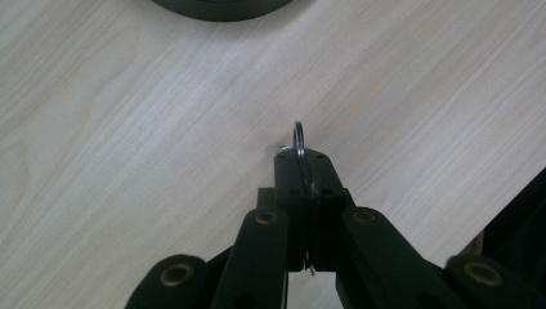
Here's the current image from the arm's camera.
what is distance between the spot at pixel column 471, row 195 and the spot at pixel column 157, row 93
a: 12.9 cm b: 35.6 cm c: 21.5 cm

c

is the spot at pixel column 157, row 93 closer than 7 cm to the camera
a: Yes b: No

b

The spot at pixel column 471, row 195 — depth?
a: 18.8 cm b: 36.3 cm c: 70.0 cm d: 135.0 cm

a

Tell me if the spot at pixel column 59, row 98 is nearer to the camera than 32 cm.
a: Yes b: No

a

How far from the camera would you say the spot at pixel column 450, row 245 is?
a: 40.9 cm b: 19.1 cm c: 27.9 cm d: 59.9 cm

b

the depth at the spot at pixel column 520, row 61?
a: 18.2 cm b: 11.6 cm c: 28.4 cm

a

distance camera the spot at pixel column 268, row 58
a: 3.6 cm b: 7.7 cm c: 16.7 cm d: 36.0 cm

c

